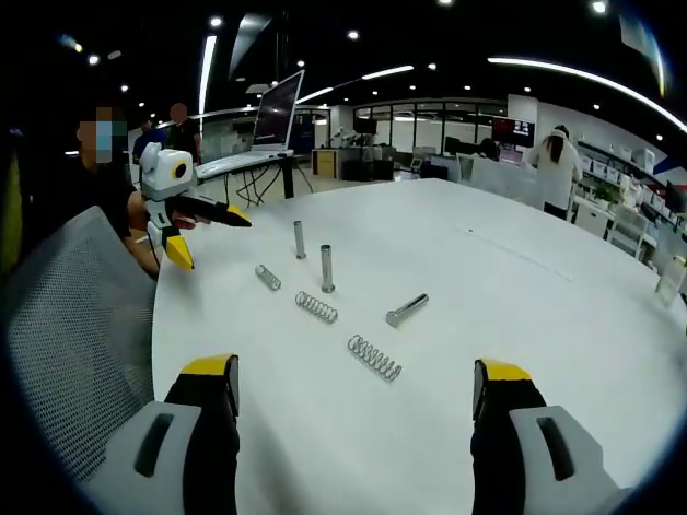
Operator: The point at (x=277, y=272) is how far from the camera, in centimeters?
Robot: 32.2 cm, roughly.
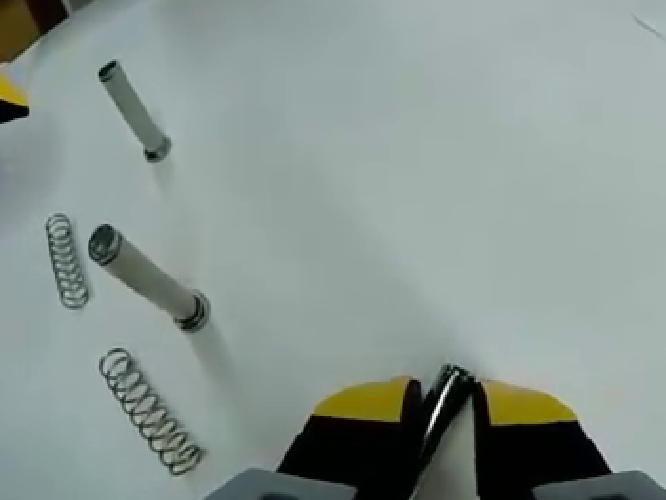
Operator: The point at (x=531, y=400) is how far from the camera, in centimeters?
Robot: 9.0 cm, roughly.
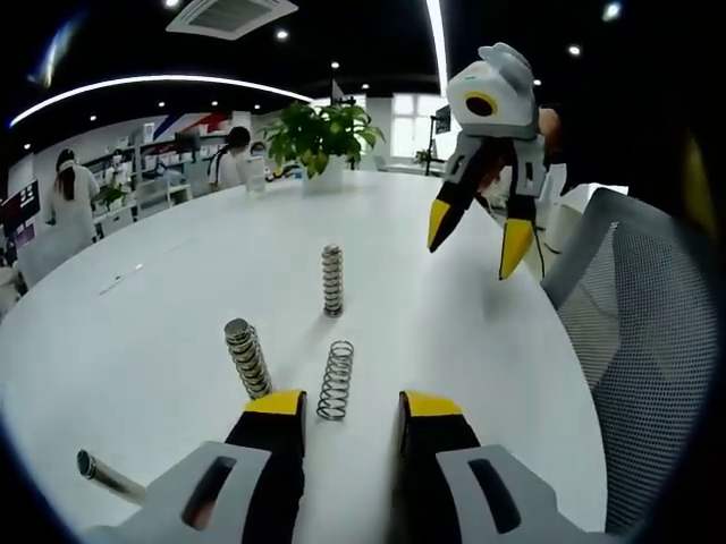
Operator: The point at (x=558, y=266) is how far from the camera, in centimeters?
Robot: 23.6 cm, roughly.
